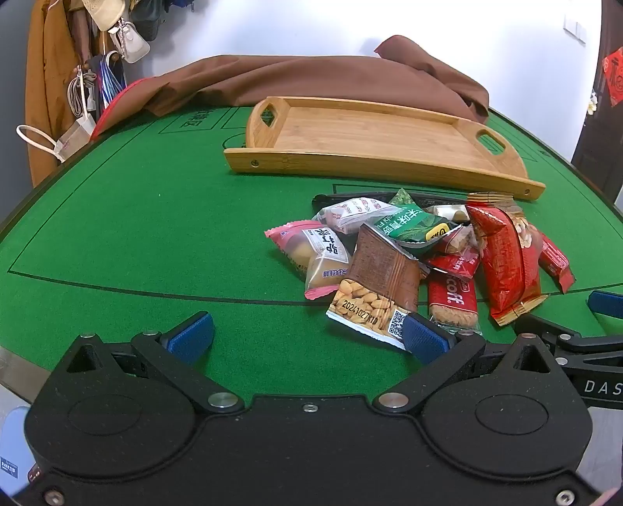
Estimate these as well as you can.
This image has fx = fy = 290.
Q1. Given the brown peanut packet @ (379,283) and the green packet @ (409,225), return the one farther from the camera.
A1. green packet

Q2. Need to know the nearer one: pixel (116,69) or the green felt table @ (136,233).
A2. green felt table @ (136,233)

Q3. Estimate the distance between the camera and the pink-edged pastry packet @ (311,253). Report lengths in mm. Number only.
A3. 169

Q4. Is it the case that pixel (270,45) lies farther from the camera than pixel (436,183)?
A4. yes

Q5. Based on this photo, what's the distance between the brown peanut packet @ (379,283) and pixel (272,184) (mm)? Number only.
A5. 162

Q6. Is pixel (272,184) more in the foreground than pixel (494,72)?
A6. yes

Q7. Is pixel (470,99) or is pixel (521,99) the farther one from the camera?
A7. pixel (521,99)

